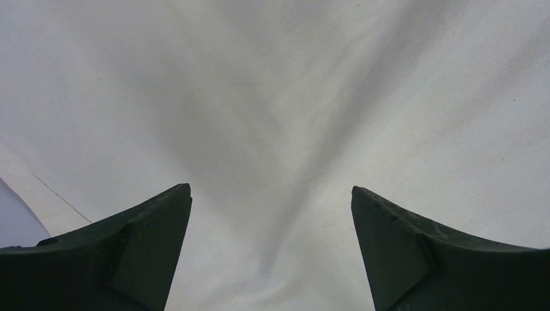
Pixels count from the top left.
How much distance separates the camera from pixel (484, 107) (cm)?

19.3 centimeters

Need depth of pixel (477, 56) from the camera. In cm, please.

18.0 centimeters

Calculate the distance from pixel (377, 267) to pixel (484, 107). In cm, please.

15.3 centimeters

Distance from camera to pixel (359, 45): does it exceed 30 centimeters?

no

